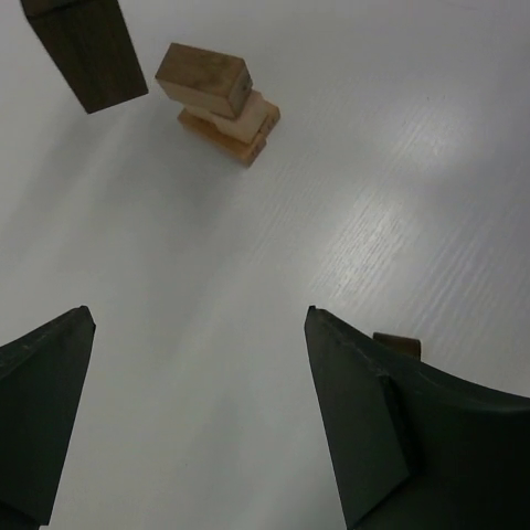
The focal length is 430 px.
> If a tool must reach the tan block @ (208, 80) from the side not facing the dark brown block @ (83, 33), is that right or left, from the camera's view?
right
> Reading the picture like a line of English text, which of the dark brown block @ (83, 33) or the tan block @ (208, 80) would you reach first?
the dark brown block
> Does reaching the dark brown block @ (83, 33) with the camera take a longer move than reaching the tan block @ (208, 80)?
no
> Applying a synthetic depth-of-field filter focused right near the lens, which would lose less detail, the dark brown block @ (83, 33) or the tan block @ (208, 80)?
the dark brown block
